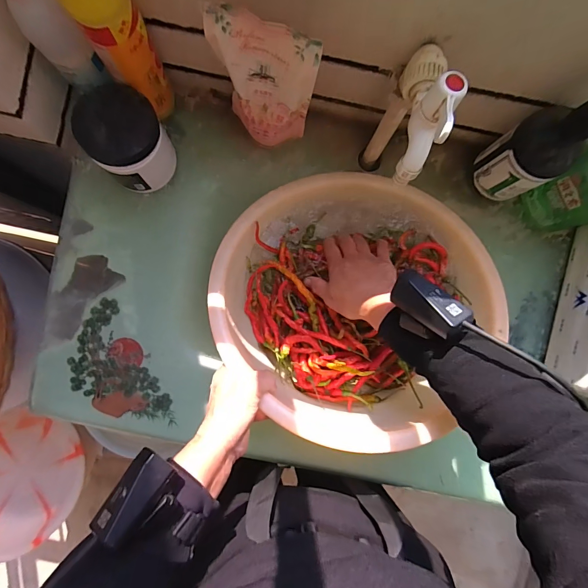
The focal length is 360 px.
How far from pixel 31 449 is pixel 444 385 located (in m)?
0.96

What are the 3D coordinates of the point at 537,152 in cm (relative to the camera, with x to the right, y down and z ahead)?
(25.1, -14.5, 38.7)

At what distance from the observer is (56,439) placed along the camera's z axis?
0.84m

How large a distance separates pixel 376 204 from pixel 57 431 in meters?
0.91

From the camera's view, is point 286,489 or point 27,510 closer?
point 286,489

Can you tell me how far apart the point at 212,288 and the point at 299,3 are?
0.28 m

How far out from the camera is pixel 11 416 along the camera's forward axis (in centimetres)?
81.0

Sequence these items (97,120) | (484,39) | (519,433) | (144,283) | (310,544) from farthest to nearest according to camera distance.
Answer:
(144,283) → (97,120) → (484,39) → (310,544) → (519,433)

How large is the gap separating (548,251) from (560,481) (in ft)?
1.21

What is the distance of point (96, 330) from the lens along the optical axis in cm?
45.6

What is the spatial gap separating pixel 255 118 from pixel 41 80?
0.24m

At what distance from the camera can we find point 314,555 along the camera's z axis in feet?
0.91

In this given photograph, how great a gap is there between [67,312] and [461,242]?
0.52 metres

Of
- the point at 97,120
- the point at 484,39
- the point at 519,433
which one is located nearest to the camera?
the point at 519,433

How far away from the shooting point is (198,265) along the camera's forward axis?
1.621ft

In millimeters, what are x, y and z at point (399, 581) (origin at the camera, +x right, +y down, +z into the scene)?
(72, 198, 234)

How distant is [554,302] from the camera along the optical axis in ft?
1.62

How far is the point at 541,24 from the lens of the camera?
32.2cm

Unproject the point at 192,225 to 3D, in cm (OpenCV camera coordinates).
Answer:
(-14.1, -9.3, 49.3)

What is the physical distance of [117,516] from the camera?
0.25 m

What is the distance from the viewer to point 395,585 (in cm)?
23.0

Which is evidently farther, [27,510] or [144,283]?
[27,510]

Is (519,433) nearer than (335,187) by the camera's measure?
Yes
